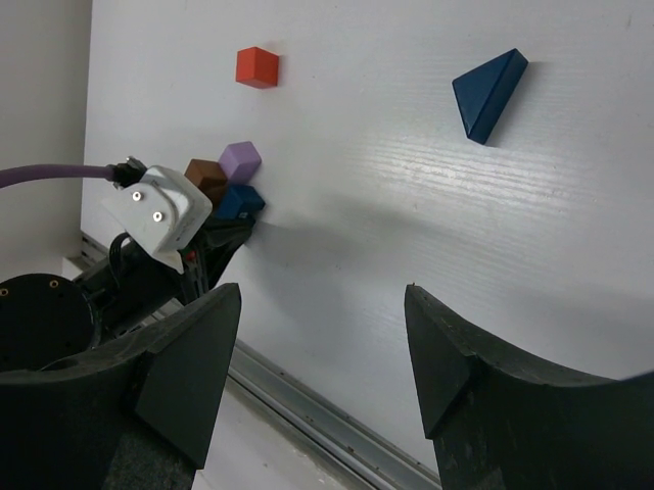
Measured along the approach axis, the fingertips are short of the red block at 258,65 by 28.9 cm.
The off-center distance of the red block at 258,65 from the gripper centerline is 7.0 cm left.
The blue block at 482,91 sits 17.6 cm from the gripper's fingertips.
